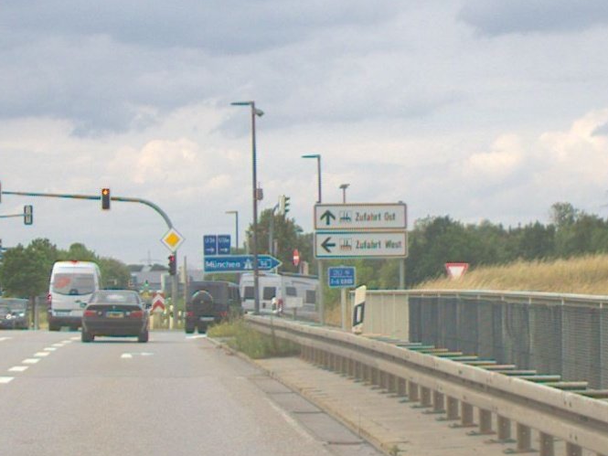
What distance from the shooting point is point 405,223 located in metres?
58.3

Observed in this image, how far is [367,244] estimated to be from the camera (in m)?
57.9

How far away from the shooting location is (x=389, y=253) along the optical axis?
58.2m

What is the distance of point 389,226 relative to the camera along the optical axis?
191ft
